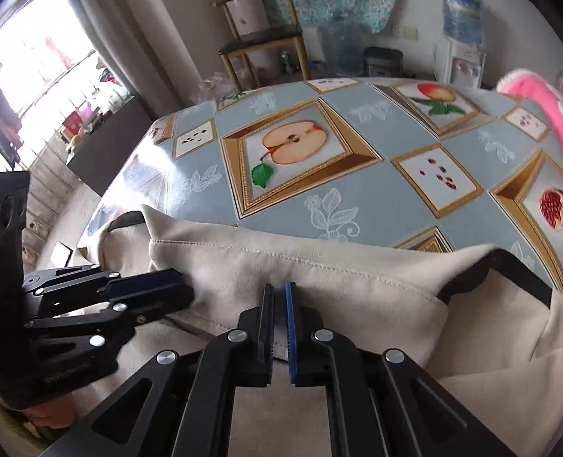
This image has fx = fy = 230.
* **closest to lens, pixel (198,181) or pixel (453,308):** pixel (453,308)
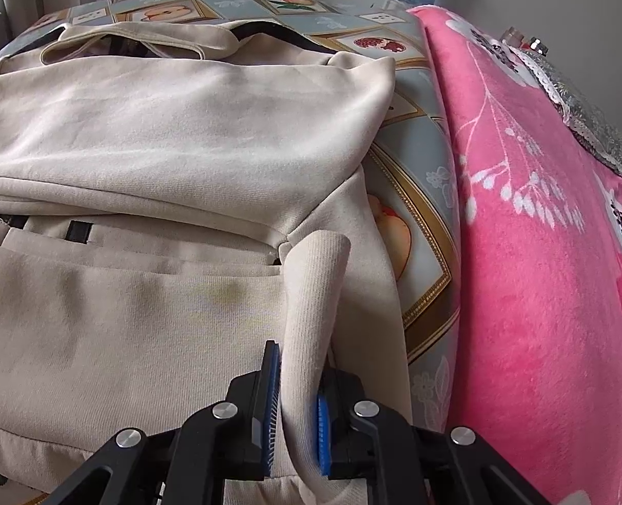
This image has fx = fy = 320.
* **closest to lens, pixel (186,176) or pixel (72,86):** pixel (186,176)
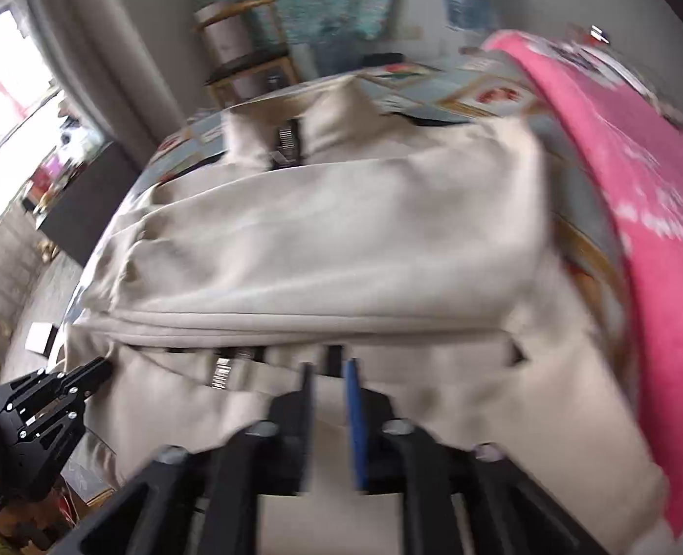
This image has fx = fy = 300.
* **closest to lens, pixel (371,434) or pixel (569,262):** pixel (371,434)
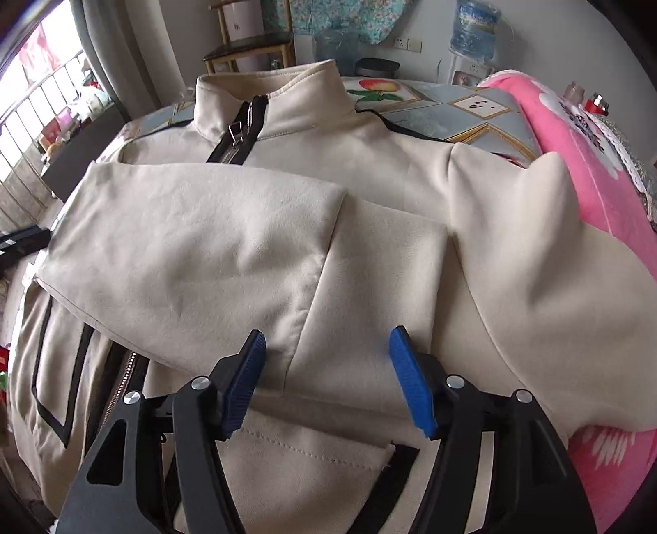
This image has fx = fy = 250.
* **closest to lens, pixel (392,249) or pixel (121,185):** pixel (392,249)
